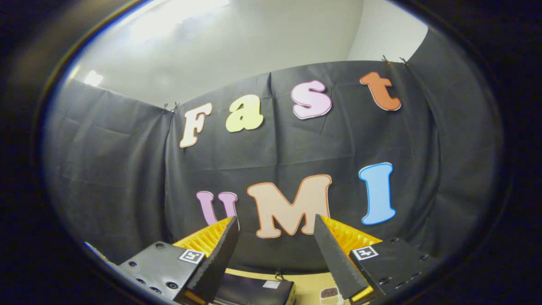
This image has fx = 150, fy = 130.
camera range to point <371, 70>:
58.5cm
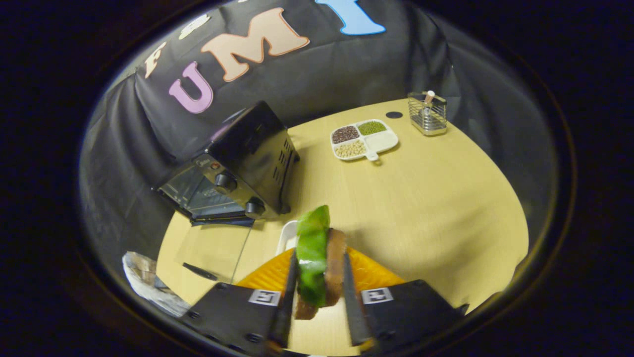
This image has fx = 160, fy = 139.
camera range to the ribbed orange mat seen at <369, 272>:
9.2cm
